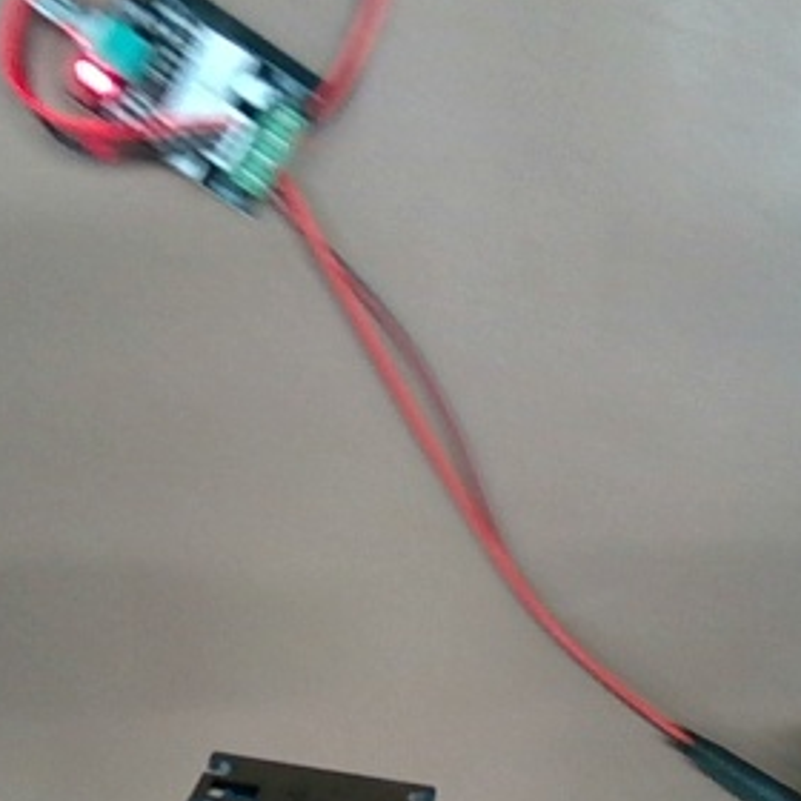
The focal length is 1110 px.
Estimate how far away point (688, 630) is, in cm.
31.5
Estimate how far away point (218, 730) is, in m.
0.318
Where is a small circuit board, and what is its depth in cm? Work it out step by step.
Pixel: (170, 55)
Edges: (95, 17), (290, 153)
Apparent size = √((290 − 95)² + (153 − 17)²) = 238 px
True size ≈ 5.1 cm
Depth = focal length × true size ÷ apparent size = 1110 × 5.1 ÷ 238 = 23.8 cm
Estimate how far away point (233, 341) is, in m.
0.280
